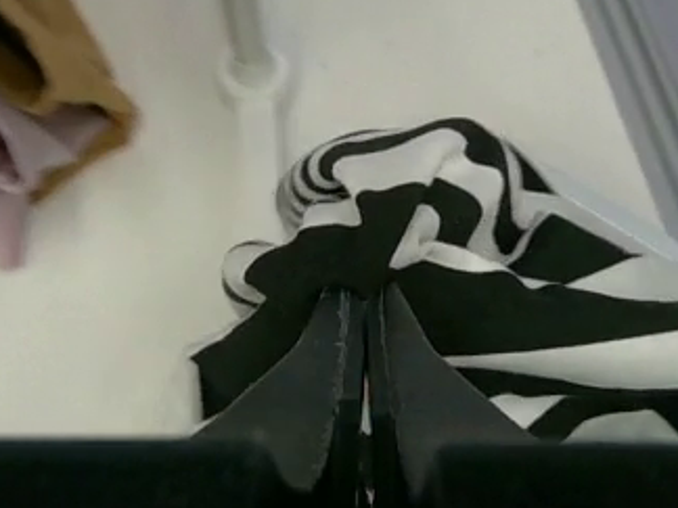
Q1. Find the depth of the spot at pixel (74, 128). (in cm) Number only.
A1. 56.9

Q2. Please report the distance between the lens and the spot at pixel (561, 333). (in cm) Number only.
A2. 15.7

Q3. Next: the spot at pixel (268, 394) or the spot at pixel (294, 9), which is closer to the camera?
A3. spot at pixel (268, 394)

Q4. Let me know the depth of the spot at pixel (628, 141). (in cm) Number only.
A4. 63.4

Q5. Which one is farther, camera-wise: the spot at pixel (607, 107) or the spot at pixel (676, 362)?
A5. spot at pixel (607, 107)

